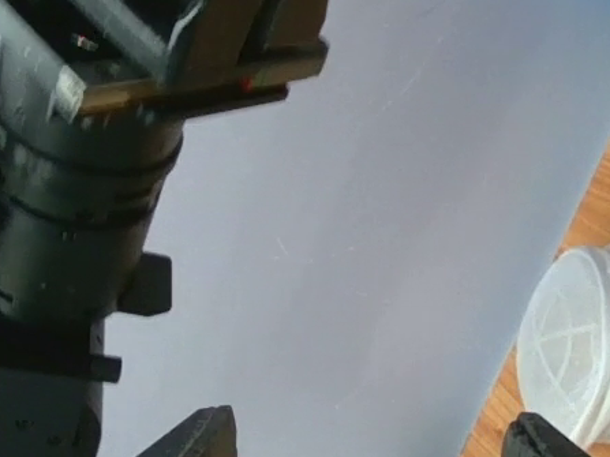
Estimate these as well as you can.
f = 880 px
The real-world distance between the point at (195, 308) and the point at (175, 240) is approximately 0.069 meters.
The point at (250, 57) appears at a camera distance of 0.235 meters.
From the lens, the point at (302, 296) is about 0.831 meters away.
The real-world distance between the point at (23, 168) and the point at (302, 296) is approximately 0.573 meters.
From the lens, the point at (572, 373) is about 0.651 meters away.
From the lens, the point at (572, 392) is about 0.649 meters away.
